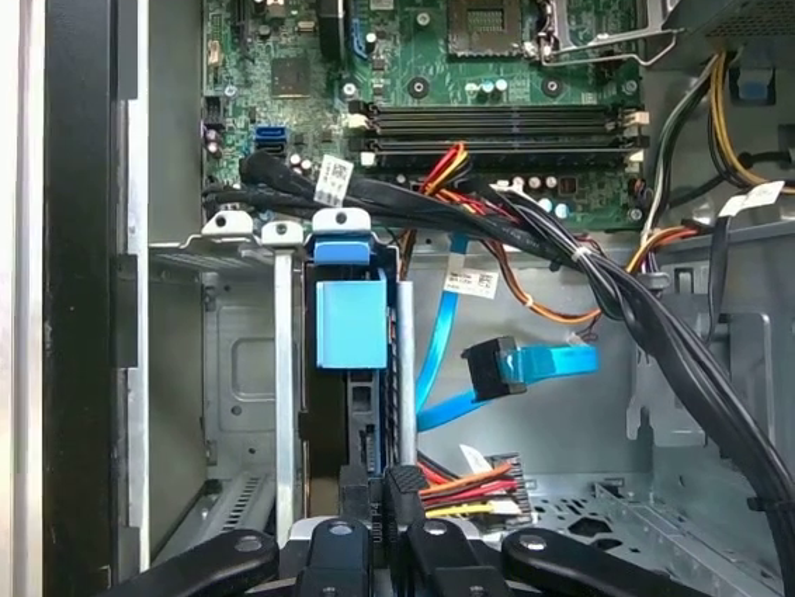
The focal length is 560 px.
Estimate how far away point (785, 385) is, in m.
0.21
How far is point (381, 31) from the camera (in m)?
0.31
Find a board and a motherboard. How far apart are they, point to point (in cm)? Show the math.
Board: pixel (268, 75), depth ≈ 31.3 cm
Motherboard: pixel (368, 49), depth ≈ 31.1 cm
Offset across the image ≈ 5.8 cm
Depth offset = 31.3 − 31.1 = 0.2 cm
Total distance = √(offset across the image² + depth offset²) = √(5.8² + 0.2²) = 5.8 cm
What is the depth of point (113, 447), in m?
0.15
